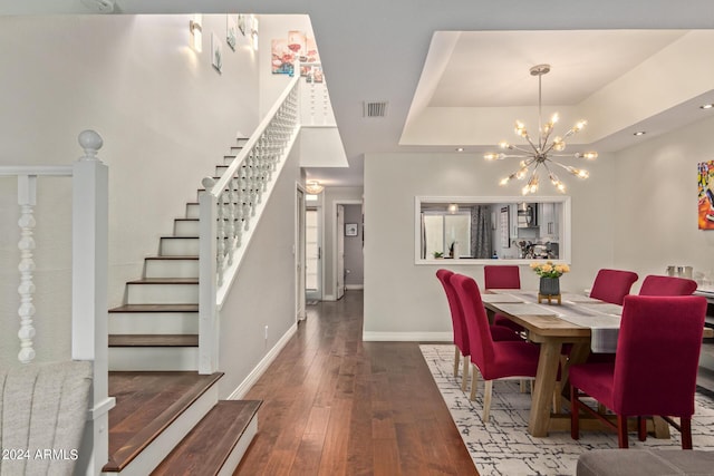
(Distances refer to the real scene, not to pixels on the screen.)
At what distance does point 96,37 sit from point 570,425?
4267mm

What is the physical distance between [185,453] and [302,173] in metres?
5.17

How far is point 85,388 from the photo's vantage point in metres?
1.37

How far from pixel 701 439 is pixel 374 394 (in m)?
2.25

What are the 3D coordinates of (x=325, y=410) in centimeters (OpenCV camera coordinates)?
(-24, 131, 312)

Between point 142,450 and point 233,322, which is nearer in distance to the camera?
point 142,450

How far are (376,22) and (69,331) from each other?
8.34ft

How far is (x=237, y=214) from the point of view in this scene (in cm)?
357

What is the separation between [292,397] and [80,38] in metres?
3.03

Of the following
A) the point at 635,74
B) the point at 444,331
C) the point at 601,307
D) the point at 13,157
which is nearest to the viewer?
the point at 13,157

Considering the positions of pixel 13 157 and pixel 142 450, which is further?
pixel 13 157

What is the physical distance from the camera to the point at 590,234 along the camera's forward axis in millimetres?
5520

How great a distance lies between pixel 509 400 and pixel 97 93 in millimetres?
3930

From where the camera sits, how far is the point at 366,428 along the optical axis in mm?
2822

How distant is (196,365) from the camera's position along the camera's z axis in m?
2.71

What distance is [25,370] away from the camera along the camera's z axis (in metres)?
1.34

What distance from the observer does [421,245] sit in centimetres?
552

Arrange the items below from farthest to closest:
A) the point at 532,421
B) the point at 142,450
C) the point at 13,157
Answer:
the point at 532,421 → the point at 13,157 → the point at 142,450

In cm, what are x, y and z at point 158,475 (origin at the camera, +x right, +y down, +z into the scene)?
(-89, 107, 185)

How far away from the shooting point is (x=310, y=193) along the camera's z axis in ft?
25.6

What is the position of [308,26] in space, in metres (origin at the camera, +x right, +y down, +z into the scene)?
(-0.83, -3.64, 7.04)

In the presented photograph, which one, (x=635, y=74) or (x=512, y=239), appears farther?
(x=512, y=239)

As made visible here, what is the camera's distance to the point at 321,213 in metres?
8.89
